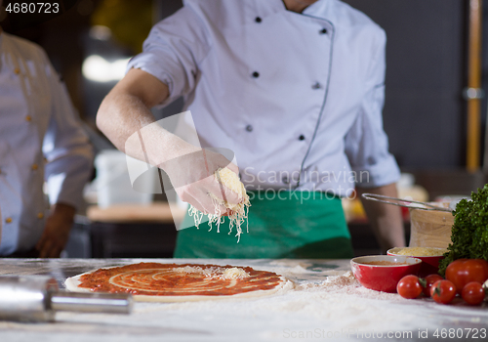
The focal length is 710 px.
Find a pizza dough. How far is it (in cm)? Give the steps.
Pixel: (178, 282)
Edges: (64, 282), (285, 282)
Span in the image = 285 - 64 = 221 px
Actual span ~ 34.1 cm
Depth = focal length * actual span / span in the image = 710 * 34.1 / 221 = 109.6 cm
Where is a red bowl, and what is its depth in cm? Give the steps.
Pixel: (384, 271)
Edges: (352, 273), (419, 268)
Span in the image = sqrt((419 - 352)**2 + (273 - 268)**2) = 67 px
Actual span ~ 9.8 cm
Depth = focal length * actual span / span in the image = 710 * 9.8 / 67 = 103.9 cm
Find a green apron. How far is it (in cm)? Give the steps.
Pixel: (275, 231)
Edges: (178, 240), (345, 223)
Span in the image = sqrt((345 - 178)**2 + (240 - 223)**2) = 168 px
Actual span ~ 32.4 cm
Depth = focal length * actual span / span in the image = 710 * 32.4 / 168 = 136.9 cm
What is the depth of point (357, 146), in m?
1.522
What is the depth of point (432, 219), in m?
1.193
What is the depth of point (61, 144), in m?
1.708
